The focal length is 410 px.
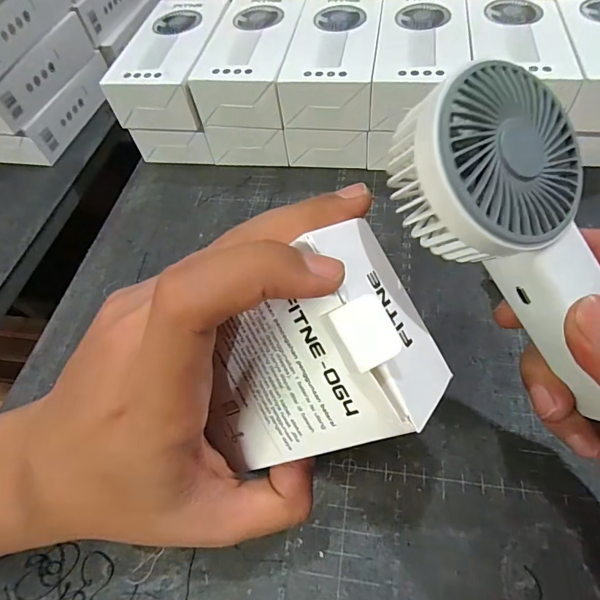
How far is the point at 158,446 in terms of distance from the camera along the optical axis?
0.131m

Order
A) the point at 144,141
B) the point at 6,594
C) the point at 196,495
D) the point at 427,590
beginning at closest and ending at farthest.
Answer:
1. the point at 196,495
2. the point at 427,590
3. the point at 6,594
4. the point at 144,141

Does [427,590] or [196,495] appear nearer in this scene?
[196,495]

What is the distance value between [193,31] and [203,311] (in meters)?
0.340

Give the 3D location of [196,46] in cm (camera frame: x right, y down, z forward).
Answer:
(-8.3, -20.6, 32.8)

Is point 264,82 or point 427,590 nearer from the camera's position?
point 427,590

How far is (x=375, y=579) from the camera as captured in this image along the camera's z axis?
0.200 meters

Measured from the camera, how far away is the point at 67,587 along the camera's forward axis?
8.47 inches

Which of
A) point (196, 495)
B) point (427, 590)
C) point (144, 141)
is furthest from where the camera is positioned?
point (144, 141)

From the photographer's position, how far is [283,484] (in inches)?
6.46

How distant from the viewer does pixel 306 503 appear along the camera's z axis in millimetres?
164

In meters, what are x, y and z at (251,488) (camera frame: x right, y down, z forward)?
(-0.019, 0.074, 0.165)

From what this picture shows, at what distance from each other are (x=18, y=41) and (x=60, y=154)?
0.096m

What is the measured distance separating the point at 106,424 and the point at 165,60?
30.1 cm

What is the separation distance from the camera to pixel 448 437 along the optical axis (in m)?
0.229

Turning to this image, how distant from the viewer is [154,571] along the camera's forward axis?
21.4cm

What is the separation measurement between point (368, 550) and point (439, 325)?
13.6 cm

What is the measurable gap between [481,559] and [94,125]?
49.6 centimetres

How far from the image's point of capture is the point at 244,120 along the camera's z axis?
328mm

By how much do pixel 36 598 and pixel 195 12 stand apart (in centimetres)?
43.6

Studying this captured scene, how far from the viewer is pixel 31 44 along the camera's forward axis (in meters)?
0.365

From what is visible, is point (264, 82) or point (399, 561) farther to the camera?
point (264, 82)

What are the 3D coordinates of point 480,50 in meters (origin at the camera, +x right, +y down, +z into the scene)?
(0.132, -0.183, 0.288)
